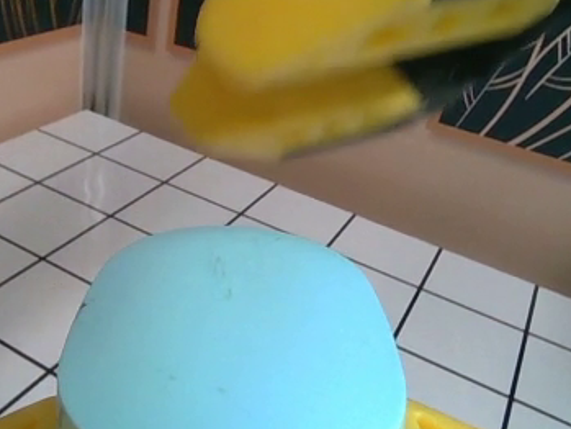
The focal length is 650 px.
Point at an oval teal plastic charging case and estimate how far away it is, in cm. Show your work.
Position in the image: (233, 395)
Endpoints: (61, 409), (404, 409)
Size in pixels = 404 - 61 = 343 px
Actual size ≈ 3.5 cm
Depth = focal length · actual size / size in pixels = 650 · 3.5 / 343 = 6.6 cm
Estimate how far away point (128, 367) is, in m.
0.07
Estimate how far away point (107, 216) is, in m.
0.67
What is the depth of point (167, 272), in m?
0.08
